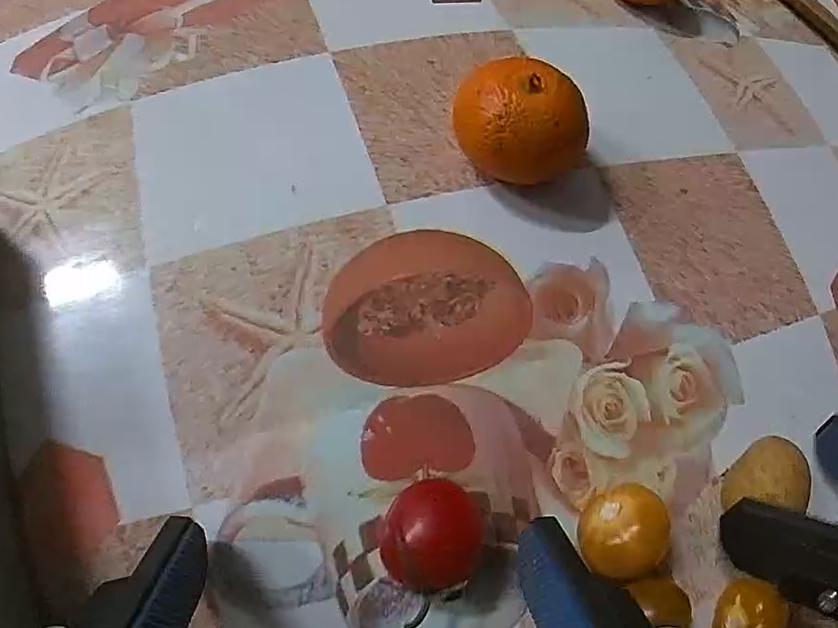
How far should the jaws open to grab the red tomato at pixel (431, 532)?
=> 2.2cm
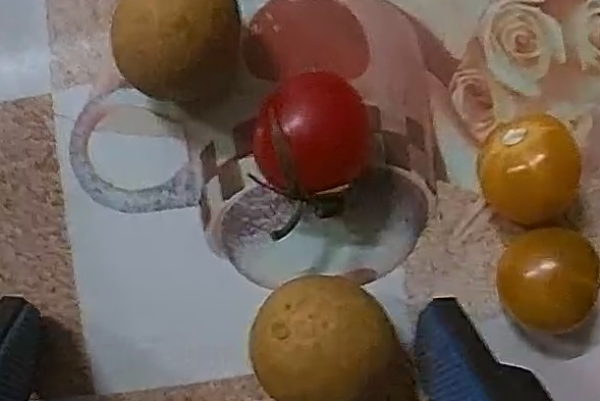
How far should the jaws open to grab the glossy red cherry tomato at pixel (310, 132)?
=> 2.3cm
